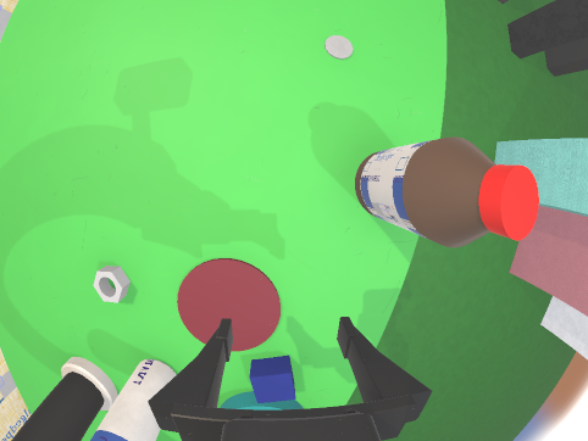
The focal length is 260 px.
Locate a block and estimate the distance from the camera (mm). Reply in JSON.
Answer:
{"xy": [272, 379], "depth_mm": 209}

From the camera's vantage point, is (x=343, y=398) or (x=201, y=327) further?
(x=343, y=398)

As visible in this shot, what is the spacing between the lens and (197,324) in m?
0.219

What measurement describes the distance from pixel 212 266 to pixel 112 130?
159mm

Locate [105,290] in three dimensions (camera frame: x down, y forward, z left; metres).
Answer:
(0.066, 0.199, 0.184)

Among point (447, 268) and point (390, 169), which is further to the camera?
point (447, 268)

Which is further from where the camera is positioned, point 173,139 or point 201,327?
point 201,327

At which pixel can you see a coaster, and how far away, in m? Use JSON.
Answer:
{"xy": [232, 299], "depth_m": 0.218}

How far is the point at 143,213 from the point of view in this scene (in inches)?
7.99

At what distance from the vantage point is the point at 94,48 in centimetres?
16.9

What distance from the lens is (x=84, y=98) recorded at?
17.8cm

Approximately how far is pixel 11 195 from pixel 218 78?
295mm

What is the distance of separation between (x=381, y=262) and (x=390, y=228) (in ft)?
0.106

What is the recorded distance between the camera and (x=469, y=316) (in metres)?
1.304

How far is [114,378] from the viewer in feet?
0.748

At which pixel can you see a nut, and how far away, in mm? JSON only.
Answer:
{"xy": [107, 288], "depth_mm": 204}

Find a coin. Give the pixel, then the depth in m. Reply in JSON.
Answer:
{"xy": [338, 46], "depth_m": 0.192}

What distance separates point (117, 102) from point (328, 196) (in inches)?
8.34

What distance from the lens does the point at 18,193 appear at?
18.1 cm

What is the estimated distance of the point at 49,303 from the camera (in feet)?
0.675

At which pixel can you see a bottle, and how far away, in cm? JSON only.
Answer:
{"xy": [448, 191], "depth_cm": 10.3}

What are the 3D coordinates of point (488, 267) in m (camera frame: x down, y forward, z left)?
(0.246, 1.260, -1.199)

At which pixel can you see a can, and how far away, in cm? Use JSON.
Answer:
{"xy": [131, 423], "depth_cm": 13.5}
